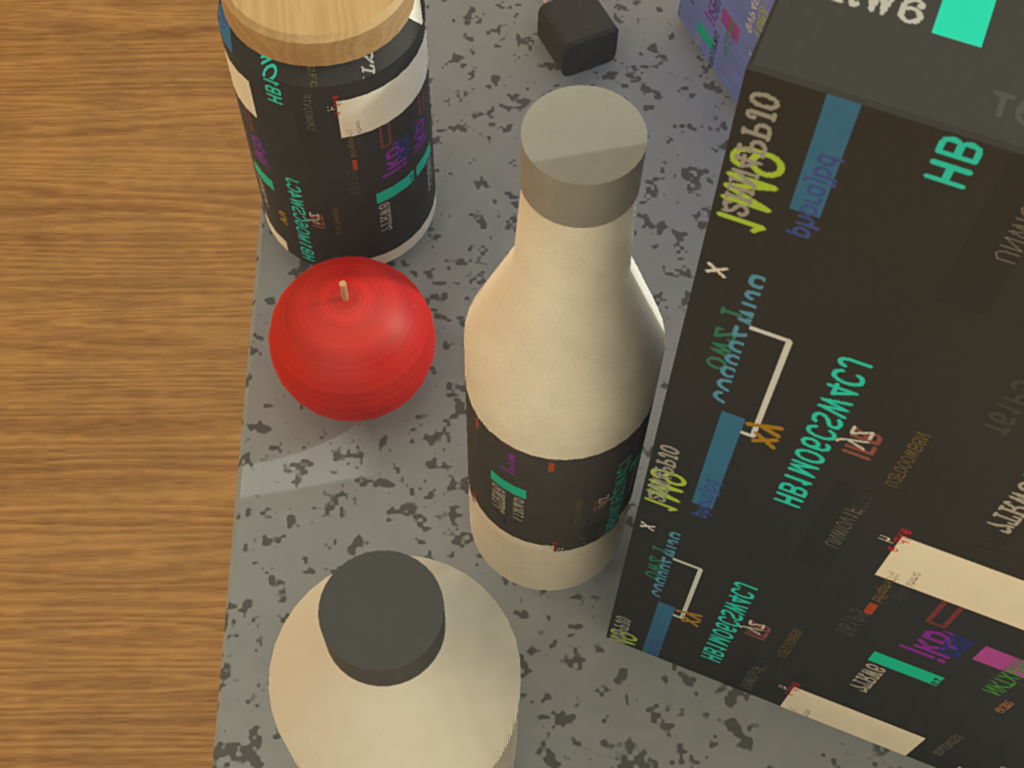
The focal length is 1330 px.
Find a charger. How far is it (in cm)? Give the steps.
Location: (577, 34)
Endpoints: (539, 38), (617, 38)
Apparent span = 617 - 539 = 78 px
Actual span ≈ 3.7 cm
Distance from the camera = focal length * actual span / apparent span = 1330 * 3.7 / 78 = 63.1 cm
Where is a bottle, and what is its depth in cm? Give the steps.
Location: (563, 350)
Endpoints: (464, 338), (664, 338)
Apparent span = 664 - 464 = 200 px
Actual span ≈ 5.8 cm
Distance from the camera = focal length * actual span / apparent span = 1330 * 5.8 / 200 = 38.6 cm
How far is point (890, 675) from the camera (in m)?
0.418
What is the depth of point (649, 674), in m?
0.487
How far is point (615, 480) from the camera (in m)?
0.430
